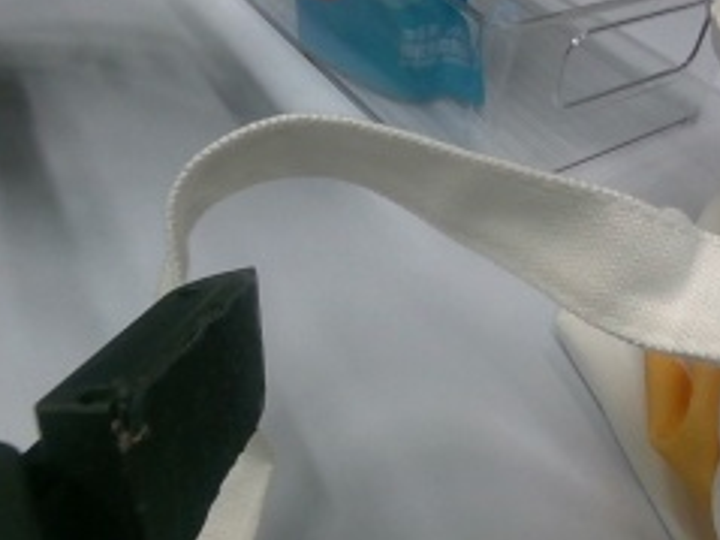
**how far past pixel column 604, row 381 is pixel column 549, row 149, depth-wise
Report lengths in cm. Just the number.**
9.4

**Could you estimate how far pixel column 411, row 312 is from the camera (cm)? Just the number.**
22.2

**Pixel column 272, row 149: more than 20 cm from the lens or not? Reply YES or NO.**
NO.

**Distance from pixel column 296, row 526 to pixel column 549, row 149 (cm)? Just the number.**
19.0

